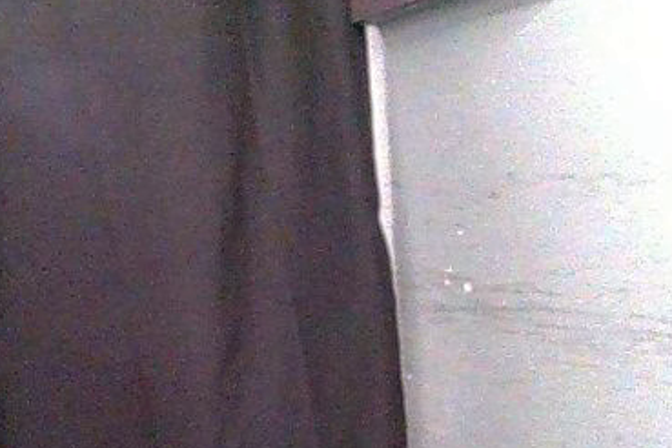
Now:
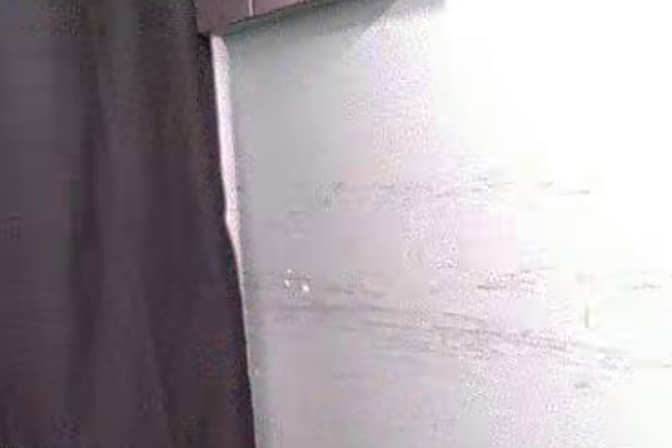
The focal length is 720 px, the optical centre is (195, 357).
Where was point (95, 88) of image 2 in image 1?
[246, 85]
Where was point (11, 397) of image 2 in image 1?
[159, 398]
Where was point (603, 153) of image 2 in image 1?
out of view
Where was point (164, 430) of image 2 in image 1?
[311, 434]
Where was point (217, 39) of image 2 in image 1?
[372, 27]
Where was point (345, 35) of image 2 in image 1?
[519, 14]
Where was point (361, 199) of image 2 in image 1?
[535, 191]
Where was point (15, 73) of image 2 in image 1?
[168, 74]
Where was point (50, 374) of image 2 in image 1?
[197, 375]
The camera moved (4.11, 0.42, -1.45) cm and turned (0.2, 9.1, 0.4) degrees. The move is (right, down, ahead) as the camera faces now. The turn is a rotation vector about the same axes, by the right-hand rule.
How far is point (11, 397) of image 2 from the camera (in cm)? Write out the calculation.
In image 1: (159, 398)
Lens distortion: small
Without the rotation = (159, 398) rotated by (-0.2, -9.1, -0.4) degrees = (43, 402)
Parallax in x = 43 − 11 = 32 px
Pixels from centre = 43 − 195 = -152 px
Depth = (focal length × move right − pixels from centre × move ahead) / parallax = (720 × 4.11 − (-152) × (-1.45)) / 32 = (2959.2 − 220.4) / 32 = 2738.8 / 32 = 85.6 cm
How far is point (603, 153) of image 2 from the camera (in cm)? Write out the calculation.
In image 1: out of view, so can't triangulate
Depth ≈ 57.8 cm
